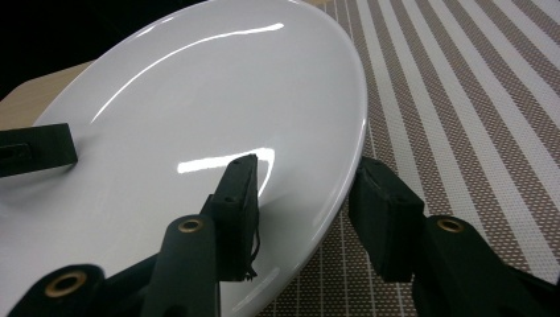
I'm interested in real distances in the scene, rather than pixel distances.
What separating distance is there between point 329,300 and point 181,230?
0.361ft

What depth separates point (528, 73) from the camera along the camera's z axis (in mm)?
198

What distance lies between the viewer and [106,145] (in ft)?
0.56

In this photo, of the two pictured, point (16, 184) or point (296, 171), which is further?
point (16, 184)

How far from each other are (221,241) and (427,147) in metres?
0.16

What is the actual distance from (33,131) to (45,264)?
2.93 inches

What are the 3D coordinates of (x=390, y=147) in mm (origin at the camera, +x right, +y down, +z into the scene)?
(75, -7, 195)

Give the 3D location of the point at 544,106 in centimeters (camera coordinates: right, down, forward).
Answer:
(16.5, -3.2, 17.8)

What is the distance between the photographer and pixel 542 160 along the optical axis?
0.518ft

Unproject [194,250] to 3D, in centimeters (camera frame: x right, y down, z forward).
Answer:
(-1.8, 1.9, 6.0)

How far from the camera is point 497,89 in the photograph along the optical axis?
0.648 ft

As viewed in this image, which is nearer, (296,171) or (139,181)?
(296,171)

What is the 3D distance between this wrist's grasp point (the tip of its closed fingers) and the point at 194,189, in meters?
0.05

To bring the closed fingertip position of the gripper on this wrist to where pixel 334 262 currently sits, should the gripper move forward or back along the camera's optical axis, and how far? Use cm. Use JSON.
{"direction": "forward", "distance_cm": 4.5}

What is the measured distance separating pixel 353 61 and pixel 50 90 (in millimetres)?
570

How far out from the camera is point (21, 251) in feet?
0.39

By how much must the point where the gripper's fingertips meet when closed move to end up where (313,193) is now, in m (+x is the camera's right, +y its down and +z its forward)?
(0.002, 0.005, -0.020)

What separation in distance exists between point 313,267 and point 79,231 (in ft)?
0.38

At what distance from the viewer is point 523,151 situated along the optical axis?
164mm

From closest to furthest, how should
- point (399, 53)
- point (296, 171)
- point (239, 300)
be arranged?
point (239, 300), point (296, 171), point (399, 53)

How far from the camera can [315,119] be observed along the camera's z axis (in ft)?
0.36

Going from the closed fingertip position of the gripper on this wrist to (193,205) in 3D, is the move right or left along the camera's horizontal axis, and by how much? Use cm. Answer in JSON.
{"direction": "left", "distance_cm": 4.5}

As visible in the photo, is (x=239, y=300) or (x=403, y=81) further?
(x=403, y=81)

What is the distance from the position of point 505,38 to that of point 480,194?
150mm

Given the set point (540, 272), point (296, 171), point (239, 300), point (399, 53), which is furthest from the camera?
point (399, 53)

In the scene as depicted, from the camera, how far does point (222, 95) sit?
0.16 m

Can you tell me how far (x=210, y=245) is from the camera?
61mm
